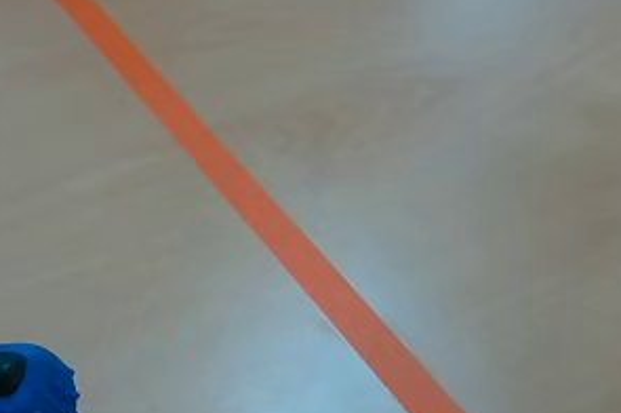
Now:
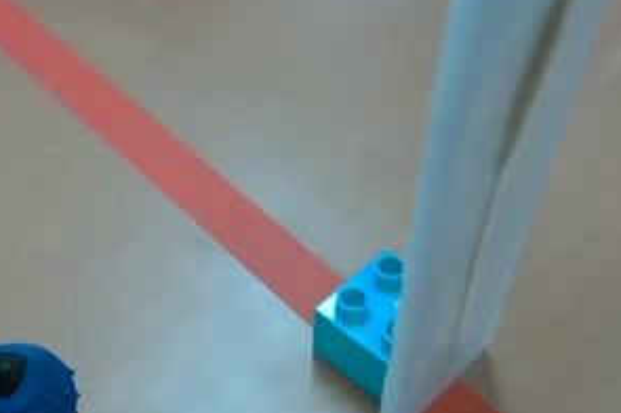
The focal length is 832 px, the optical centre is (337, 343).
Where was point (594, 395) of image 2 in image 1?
out of view
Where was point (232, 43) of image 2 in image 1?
[365, 179]
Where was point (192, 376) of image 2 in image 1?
out of view
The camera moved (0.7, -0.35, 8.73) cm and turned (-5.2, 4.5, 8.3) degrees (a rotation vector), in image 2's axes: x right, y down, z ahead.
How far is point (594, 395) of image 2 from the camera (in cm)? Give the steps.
Match in image 1: out of view, so can't triangulate
Estimated depth ≈ 23.1 cm
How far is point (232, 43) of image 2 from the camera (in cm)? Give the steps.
Match in image 1: (365, 179)
Lens distortion: small
With the camera's turn undone = (365, 179) rotated by (5.2, -4.5, -8.3) degrees = (270, 101)
Parallax in y = 101 - 43 = 58 px
Pixels from centre = 101 - 343 = -242 px
Depth = (focal length * move down - pixels from centre * move ahead) / parallax = (832 * (-0.35) - (-242) * 8.73) / 58 = (-291.2 - (-2112.66)) / 58 = 1821.46 / 58 = 31.4 cm
